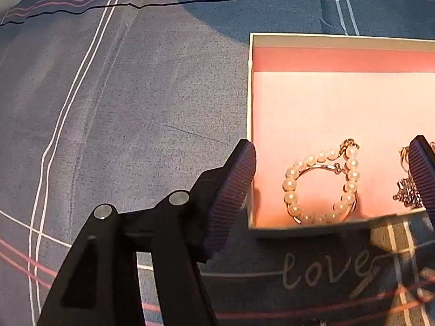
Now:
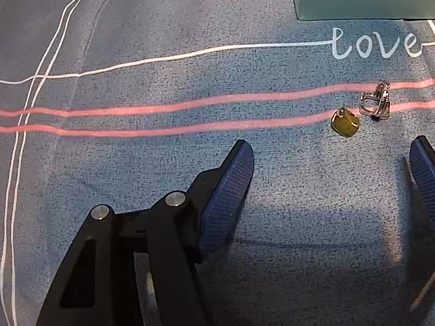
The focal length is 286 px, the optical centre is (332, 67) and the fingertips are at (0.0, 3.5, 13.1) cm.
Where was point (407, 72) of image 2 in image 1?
[353, 294]
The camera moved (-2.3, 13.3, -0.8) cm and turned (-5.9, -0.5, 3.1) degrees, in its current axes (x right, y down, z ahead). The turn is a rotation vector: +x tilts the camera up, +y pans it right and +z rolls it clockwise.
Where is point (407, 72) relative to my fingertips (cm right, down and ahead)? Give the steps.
In image 1: (353, 294)
Lens distortion: too large to triangulate
Estimated depth ≈ 17.1 cm
Right of the camera = (x - centre x) * depth / focal length = (407 - 332) * 17.1 / 286 = 4.5 cm
Down from the camera = (y - centre y) * depth / focal length = (72 - 67) * 17.1 / 286 = 0.3 cm
From the fingertips = (right, down, depth) - fingertips = (4.5, 0.3, 17.1) - (0.0, 3.5, 13.1) = (4.5, -3.2, 4.0) cm
Would the fingertips close on that exact spot? no
